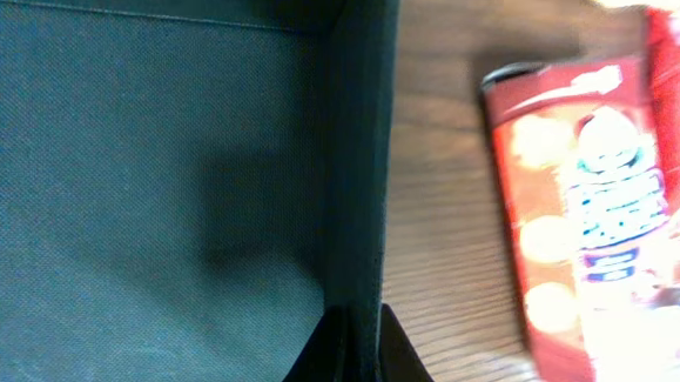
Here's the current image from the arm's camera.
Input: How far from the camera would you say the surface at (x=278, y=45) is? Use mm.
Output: It's about 140 mm away.
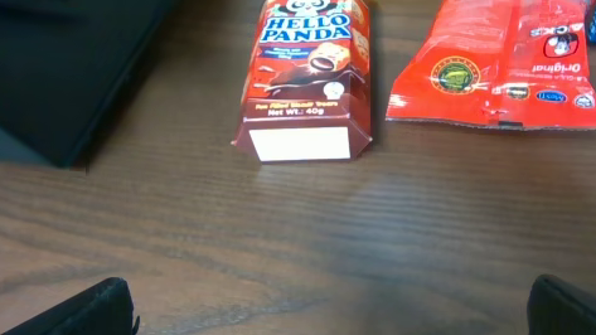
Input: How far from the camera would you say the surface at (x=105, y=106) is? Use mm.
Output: It's about 270 mm away.
